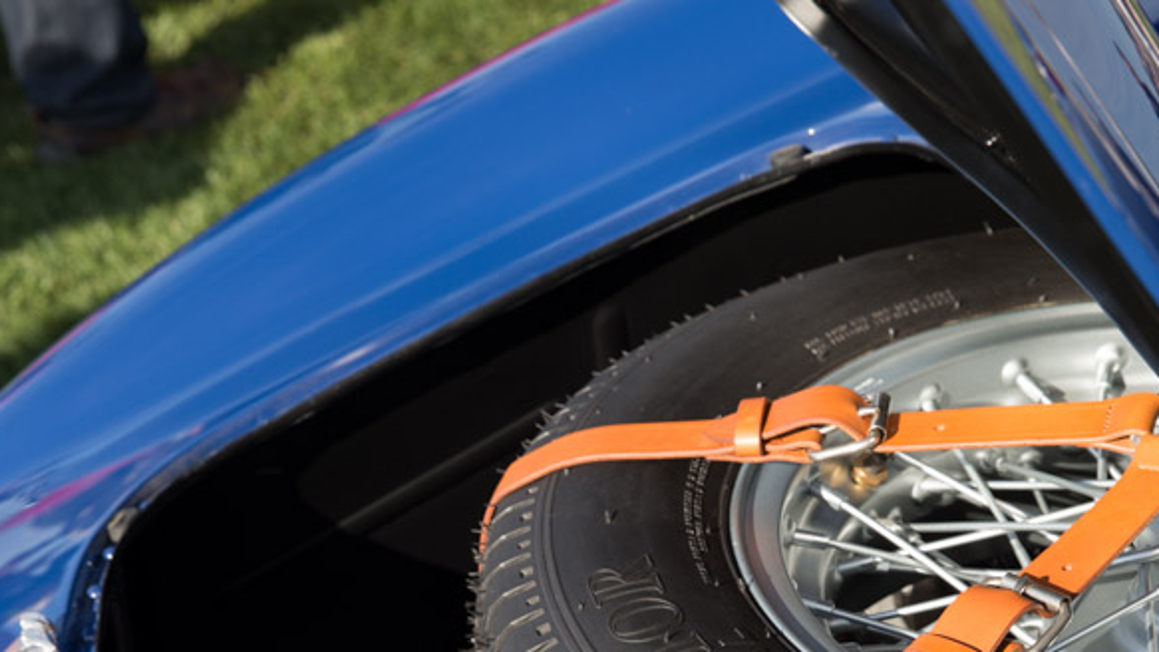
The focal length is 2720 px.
<question>The length of the shoe located at (156, 120) is what?</question>
<answer>Somewhere around 28 centimetres.</answer>
